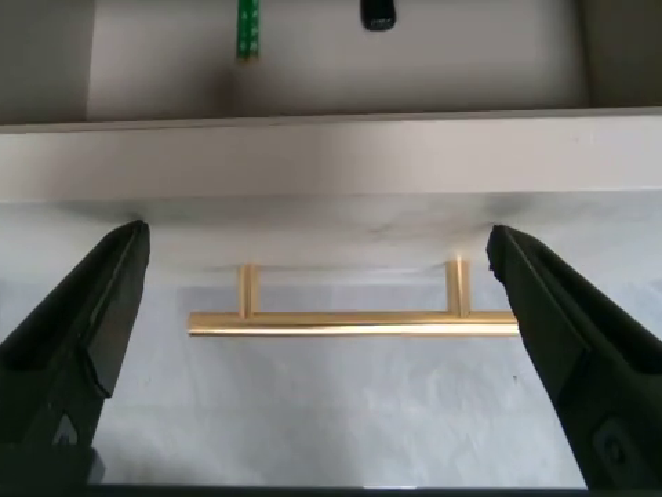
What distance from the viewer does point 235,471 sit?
0.626 metres

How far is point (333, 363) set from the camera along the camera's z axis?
25.30 inches

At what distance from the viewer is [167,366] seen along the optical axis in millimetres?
660

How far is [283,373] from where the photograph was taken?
64.6 centimetres

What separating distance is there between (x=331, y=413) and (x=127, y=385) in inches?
12.07

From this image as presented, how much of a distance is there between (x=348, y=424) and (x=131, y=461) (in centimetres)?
32.2

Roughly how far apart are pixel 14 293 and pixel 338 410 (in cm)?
54.5

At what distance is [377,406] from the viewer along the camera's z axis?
63.5 centimetres

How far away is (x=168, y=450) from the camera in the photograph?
2.092 ft

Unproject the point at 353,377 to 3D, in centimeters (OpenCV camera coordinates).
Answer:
(3.0, 18.1, 64.0)

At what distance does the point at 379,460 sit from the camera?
0.619 metres

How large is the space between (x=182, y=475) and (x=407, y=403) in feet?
1.086

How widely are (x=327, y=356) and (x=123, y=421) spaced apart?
0.322 m

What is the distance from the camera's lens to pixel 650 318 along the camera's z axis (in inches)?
25.22

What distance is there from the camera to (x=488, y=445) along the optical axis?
62.5cm

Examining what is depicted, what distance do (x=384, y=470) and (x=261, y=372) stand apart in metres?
0.212

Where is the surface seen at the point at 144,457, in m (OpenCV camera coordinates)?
(-0.274, 0.307, 0.636)

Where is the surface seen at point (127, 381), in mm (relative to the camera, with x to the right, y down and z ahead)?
(-306, 201, 652)
